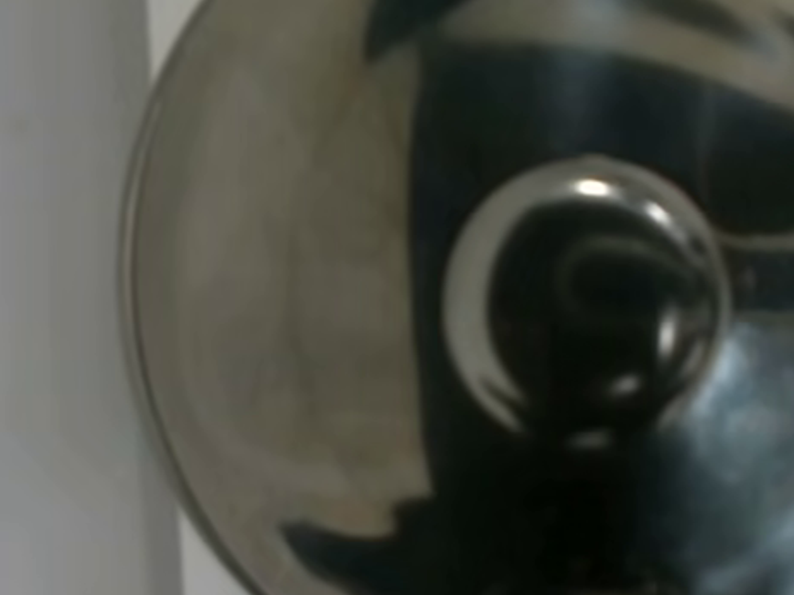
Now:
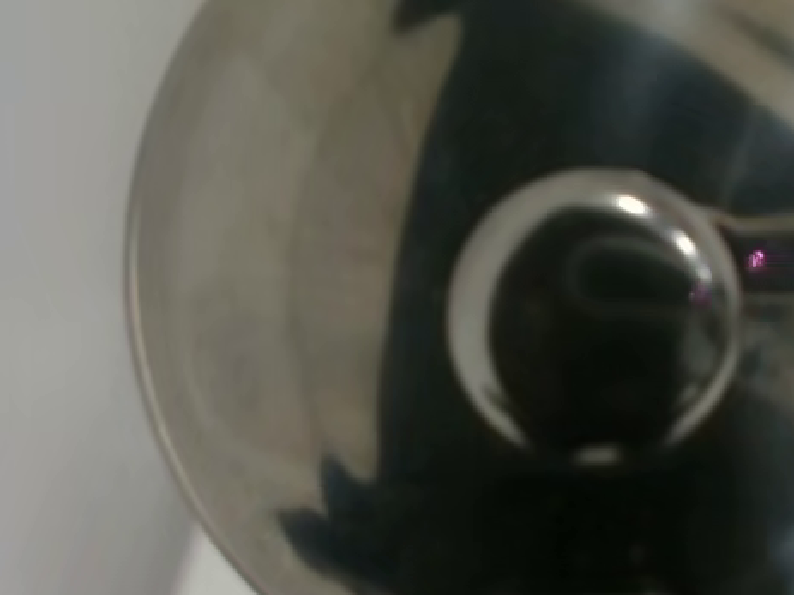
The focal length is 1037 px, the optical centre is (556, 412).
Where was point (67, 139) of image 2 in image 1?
out of view
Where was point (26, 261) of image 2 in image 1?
out of view
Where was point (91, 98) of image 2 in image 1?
out of view
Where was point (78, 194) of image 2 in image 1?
out of view
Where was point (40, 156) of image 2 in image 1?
out of view
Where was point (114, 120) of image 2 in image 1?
out of view
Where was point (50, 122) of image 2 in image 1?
out of view
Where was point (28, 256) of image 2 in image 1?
out of view
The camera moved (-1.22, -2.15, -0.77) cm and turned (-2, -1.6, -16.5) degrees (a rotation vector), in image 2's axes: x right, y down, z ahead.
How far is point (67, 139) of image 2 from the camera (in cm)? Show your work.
Same point in image 1: out of view, so can't triangulate
Estimated depth ≈ 29.1 cm
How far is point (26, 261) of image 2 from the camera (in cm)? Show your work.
Same point in image 1: out of view, so can't triangulate
Estimated depth ≈ 27.9 cm
